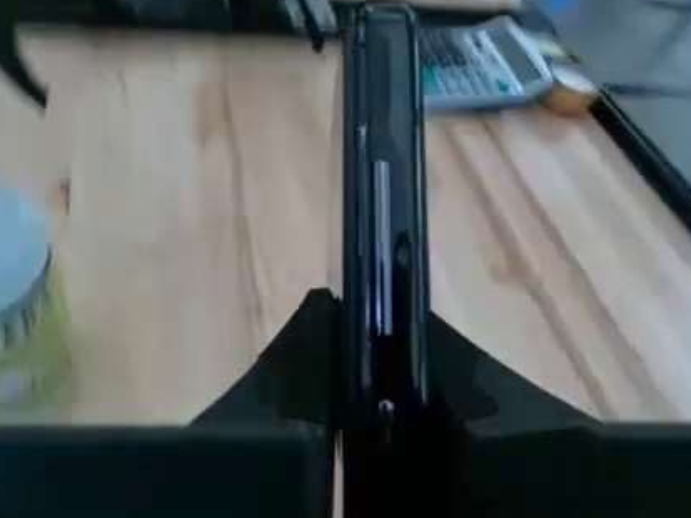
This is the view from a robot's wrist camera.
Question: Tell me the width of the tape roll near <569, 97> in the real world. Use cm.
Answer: 4.8 cm.

